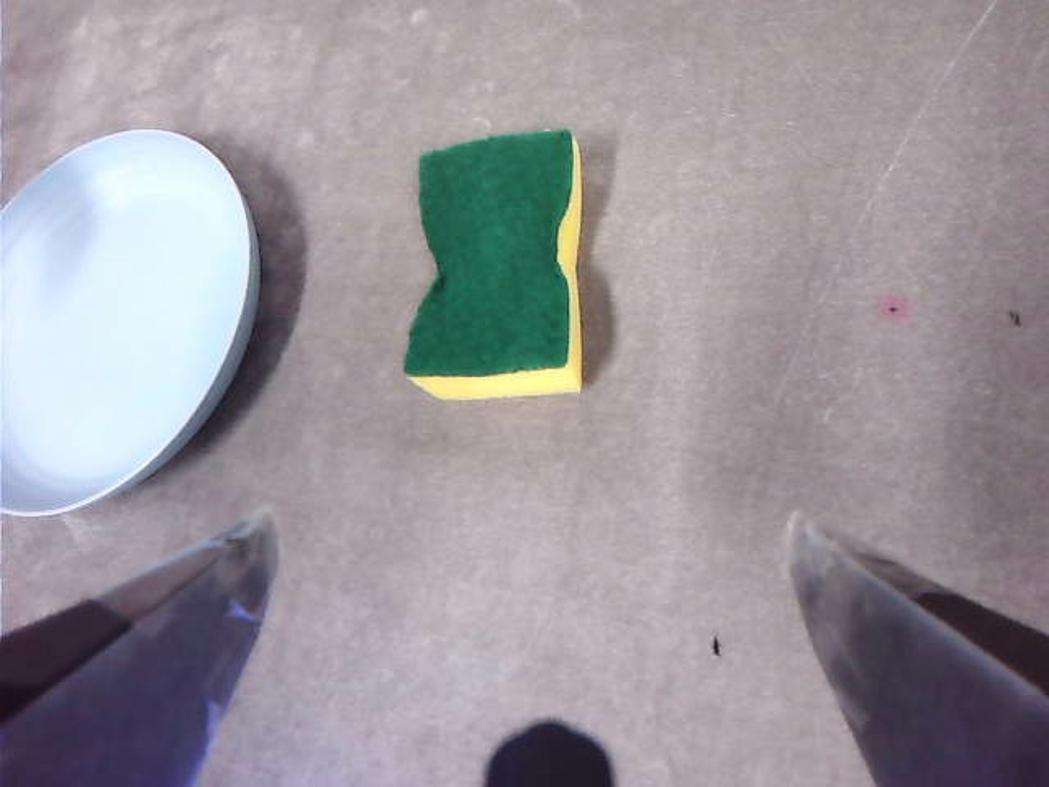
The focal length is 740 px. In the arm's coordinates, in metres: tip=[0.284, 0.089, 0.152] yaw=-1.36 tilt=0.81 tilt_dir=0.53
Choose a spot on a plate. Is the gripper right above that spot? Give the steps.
Plate: pixel (128, 274)
Where the gripper would land: (657, 611)
Error right in the picture ≈ -0.262 m
Error up in the picture ≈ 0.172 m
Picture right, in the arm's axes = (cos(yaw), sin(yaw)) = (cos(-1.36), sin(-1.36)) = (0.209, -0.978)
Picture up, in the arm's axes = (-sin(yaw), cos(yaw)) = (0.978, 0.209)
Move = error right × picture right + error up × picture up = -0.262 × (0.209, -0.978) + 0.172 × (0.978, 0.209) = (0.113, 0.292) m
New position = tip + move = (0.284, 0.089) + (0.113, 0.292) = (0.397, 0.381) m
Distance to move = √(0.113² + 0.292²) = 0.313 m
Lined up (within 0.02 m)? 0.313 ≥ 0.02, so no
